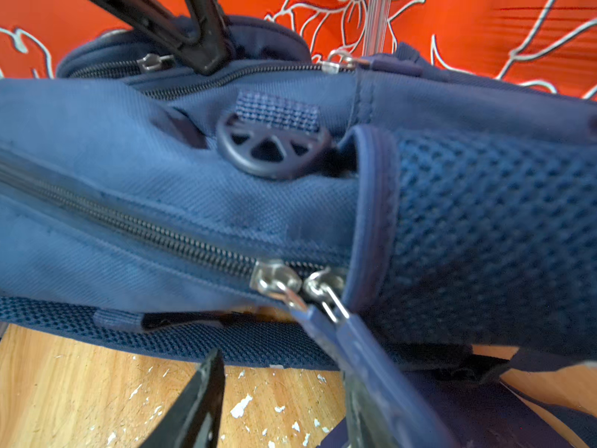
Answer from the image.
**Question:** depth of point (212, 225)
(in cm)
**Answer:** 7.6 cm

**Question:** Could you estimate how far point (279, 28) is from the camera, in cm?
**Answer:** 12.1 cm

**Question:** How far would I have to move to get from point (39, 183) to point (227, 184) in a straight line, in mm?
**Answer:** 73 mm

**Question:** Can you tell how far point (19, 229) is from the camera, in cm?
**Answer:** 9.0 cm

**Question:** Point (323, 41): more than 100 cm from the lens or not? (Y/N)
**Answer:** N

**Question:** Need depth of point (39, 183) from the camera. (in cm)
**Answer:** 8.5 cm

